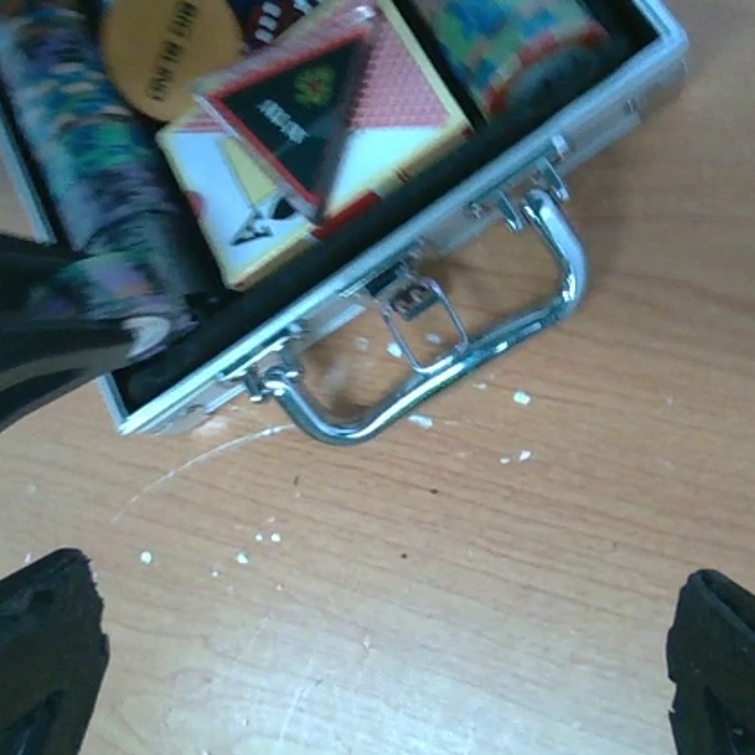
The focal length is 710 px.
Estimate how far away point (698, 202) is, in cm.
20.6
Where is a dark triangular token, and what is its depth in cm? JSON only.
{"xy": [293, 110], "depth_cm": 22.0}
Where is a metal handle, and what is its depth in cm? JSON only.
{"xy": [540, 211], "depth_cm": 19.6}
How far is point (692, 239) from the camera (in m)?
0.205
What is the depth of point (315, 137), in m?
0.217
